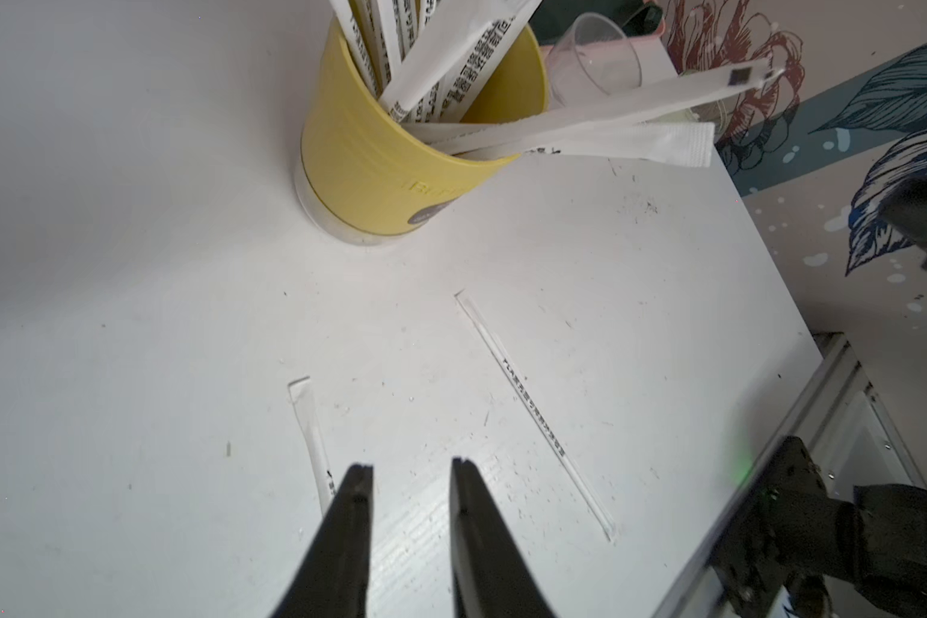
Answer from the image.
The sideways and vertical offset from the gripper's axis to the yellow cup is 1.8cm to the left and 2.3cm up.
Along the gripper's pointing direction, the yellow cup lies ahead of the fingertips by 14.0cm.
